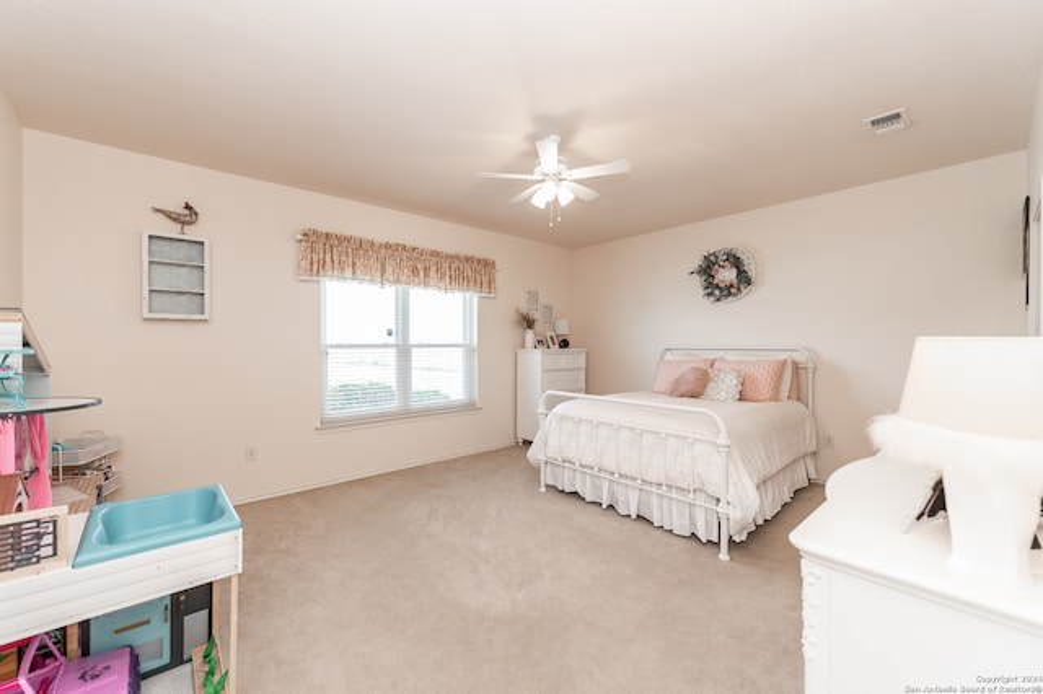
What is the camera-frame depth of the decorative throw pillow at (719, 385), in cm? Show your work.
Edge pixels: (705, 386), (742, 385)
Physical size parallel to the image plane ≈ 30.7 cm
Size in pixels = √((742 - 705)² + (386 - 385)²) = 37 px
Focal length ≈ 440 px
Distance = focal length · physical size / size in pixels = 440 · 30.7 / 37 = 365.1 cm
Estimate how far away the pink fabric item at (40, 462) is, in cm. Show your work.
Edge pixels: (35, 414), (40, 509)
Physical size parallel to the image plane ≈ 27.5 cm
Size in pixels = √((40 - 35)² + (509 - 414)²) = 95 px
Distance = focal length · physical size / size in pixels = 440 · 27.5 / 95 = 127.4 cm
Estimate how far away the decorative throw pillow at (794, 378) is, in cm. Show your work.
Edge pixels: (793, 360), (793, 400)
Physical size parallel to the image plane ≈ 34.0 cm
Size in pixels = 400 - 360 = 40 px
Distance = focal length · physical size / size in pixels = 440 · 34.0 / 40 = 374.0 cm
